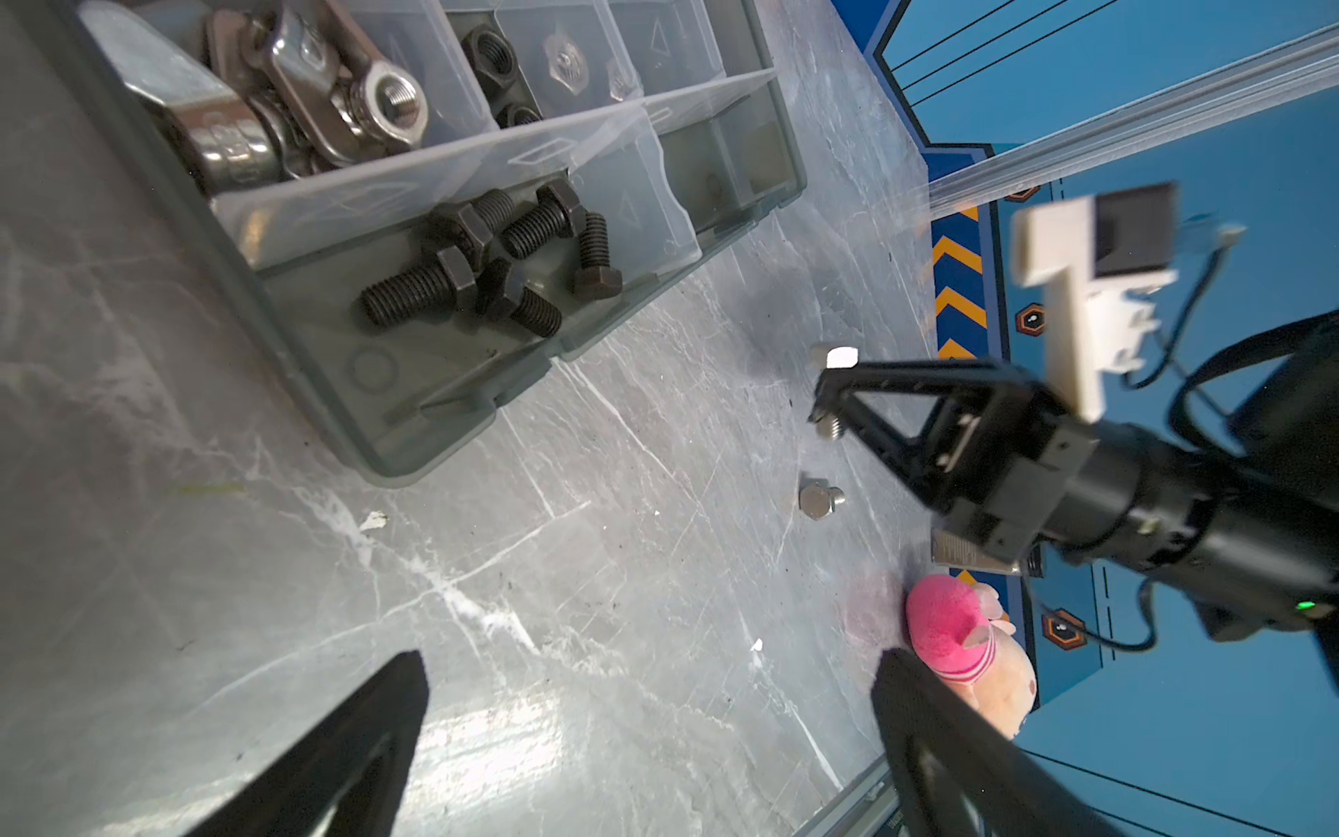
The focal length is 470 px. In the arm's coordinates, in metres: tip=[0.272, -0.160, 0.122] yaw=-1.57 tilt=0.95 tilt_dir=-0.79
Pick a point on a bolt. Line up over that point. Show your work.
Bolt: pixel (555, 219)
Where the gripper would land: (431, 593)
Error right in the image ≈ 0.033 m
Error up in the image ≈ 0.140 m
Image right, in the arm's axes = (cos(yaw), sin(yaw)) = (cos(-1.57), sin(-1.57)) = (0.001, -1.000)
Image up, in the arm's axes = (-sin(yaw), cos(yaw)) = (1.000, 0.001)
Move = error right × image right + error up × image up = 0.033 × (0.001, -1.000) + 0.140 × (1.000, 0.001) = (0.140, -0.033) m
Goal = tip + move = (0.272, -0.160) + (0.140, -0.033) = (0.412, -0.193) m
Distance to move = √(0.140² + (-0.033)²) = 0.144 m
Lined up to begin with (within 0.02 m)? 0.144 ≥ 0.02, so no
